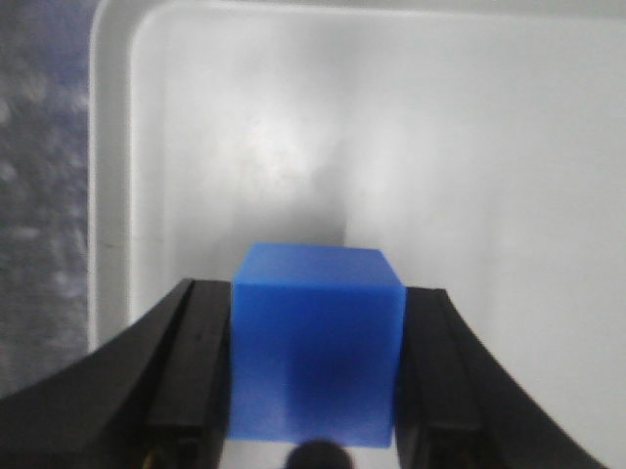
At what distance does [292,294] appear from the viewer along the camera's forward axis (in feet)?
0.327

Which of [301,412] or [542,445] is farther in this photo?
[301,412]

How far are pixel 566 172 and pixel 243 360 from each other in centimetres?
15.5

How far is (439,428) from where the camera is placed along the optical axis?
2.87 inches

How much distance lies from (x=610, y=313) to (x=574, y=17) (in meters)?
0.118

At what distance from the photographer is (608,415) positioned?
20.1 cm

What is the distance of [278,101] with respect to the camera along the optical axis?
18.4 centimetres

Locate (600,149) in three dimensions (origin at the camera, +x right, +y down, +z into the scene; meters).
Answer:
(0.117, -0.026, 0.192)

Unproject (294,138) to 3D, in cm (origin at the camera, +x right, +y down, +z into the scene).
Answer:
(-0.3, -2.9, 18.6)

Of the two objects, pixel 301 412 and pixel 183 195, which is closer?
pixel 301 412

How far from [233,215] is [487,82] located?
4.35 inches

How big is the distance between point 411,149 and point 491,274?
2.33 inches

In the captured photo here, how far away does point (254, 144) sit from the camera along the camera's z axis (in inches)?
7.28

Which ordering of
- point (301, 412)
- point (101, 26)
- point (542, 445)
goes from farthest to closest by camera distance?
point (101, 26) > point (301, 412) > point (542, 445)

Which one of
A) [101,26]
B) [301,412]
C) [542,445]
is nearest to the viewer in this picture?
[542,445]

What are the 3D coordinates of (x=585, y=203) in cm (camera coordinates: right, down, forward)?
(11.1, -0.5, 19.3)

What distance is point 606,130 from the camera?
0.630 feet

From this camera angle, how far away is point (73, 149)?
0.185m

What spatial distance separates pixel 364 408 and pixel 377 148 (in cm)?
11.0

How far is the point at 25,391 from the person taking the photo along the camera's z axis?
0.073 meters

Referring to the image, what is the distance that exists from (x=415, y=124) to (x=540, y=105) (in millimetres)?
49

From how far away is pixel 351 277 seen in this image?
0.106 m
